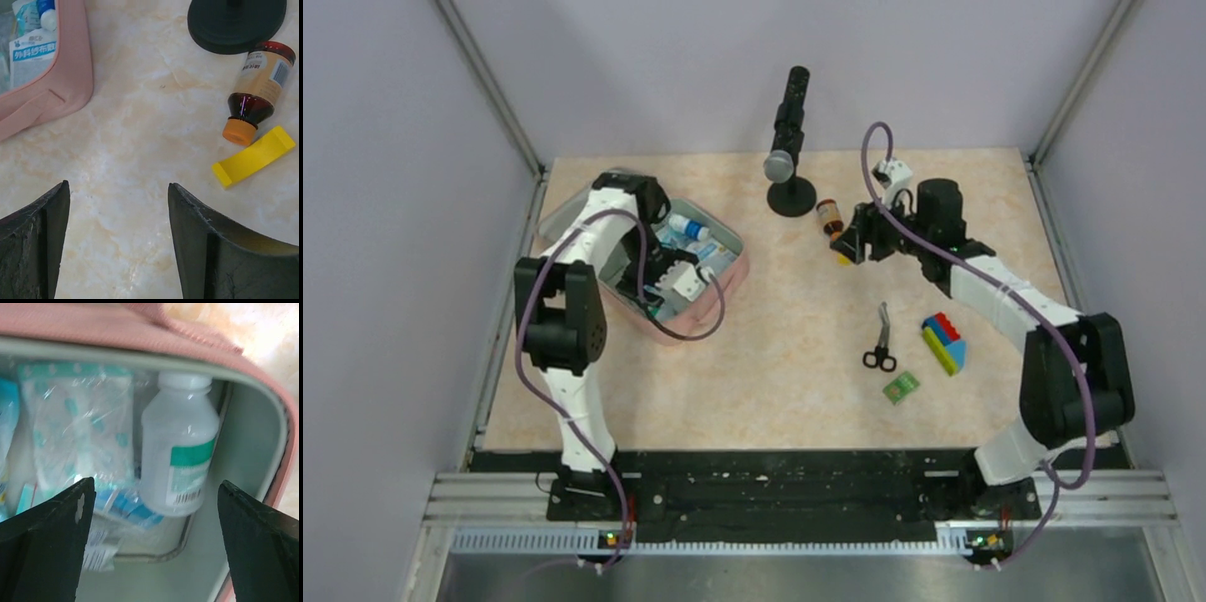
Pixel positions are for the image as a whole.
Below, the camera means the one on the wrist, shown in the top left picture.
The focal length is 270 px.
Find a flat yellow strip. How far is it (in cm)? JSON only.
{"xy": [254, 155], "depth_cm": 26.6}
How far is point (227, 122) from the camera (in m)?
0.268
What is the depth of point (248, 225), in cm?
26.3
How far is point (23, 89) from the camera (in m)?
0.298
